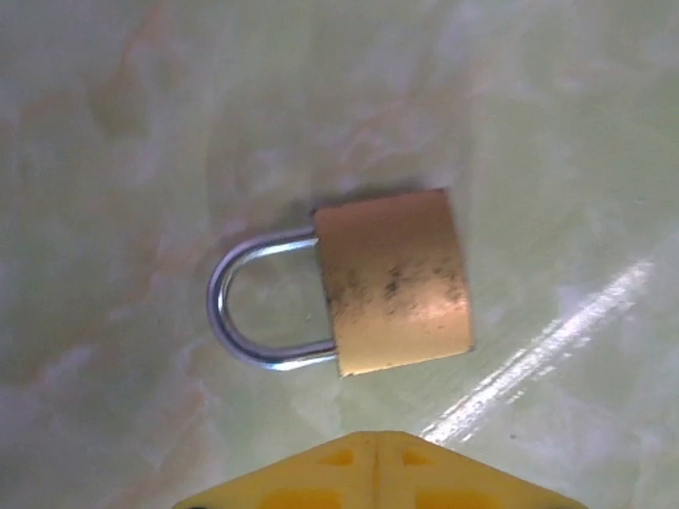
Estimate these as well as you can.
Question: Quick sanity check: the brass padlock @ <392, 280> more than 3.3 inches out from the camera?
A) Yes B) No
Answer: A

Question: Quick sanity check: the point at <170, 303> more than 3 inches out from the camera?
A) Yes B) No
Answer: A

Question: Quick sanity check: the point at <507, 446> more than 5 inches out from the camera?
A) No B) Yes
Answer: B

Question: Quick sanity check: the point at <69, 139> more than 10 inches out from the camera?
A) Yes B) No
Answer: B

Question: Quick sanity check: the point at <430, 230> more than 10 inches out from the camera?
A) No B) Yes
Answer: A

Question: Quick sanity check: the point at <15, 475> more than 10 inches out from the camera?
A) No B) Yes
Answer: A

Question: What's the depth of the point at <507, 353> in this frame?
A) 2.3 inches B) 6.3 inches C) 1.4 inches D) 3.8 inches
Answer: B

